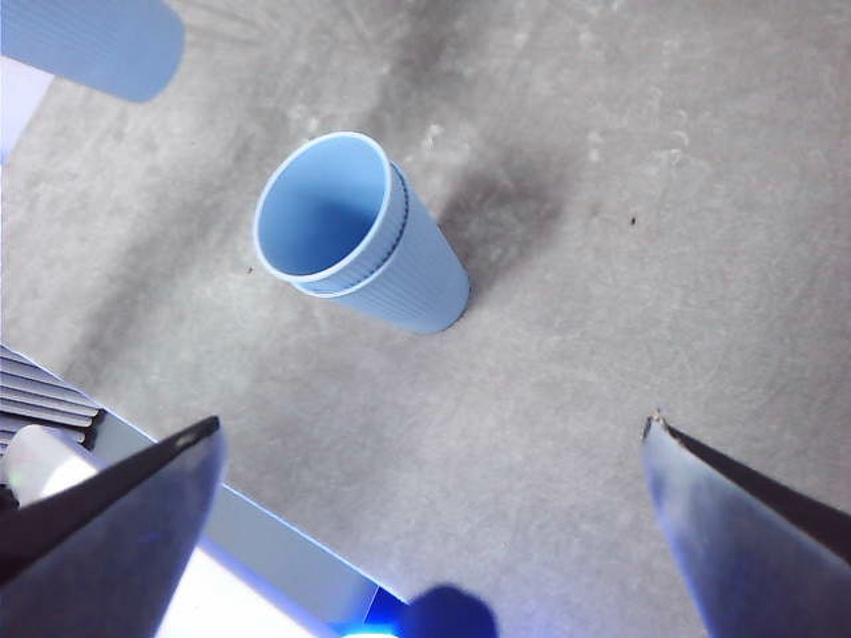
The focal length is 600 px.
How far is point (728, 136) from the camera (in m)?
0.350
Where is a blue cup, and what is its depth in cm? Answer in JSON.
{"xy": [343, 231], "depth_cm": 35.9}
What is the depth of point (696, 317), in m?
0.325
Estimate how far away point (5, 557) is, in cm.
6.5
